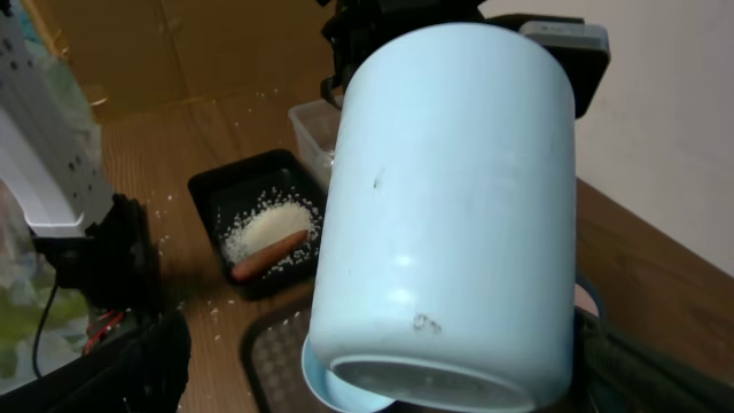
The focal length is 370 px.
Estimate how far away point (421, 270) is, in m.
0.08
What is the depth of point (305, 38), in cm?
94.8
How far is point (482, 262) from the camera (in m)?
0.08
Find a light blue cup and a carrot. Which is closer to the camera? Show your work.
Light blue cup: at (342, 396), depth ≈ 40.2 cm
Carrot: at (273, 252), depth ≈ 53.2 cm
Depths: 40.2 < 53.2
Closer to the camera: light blue cup
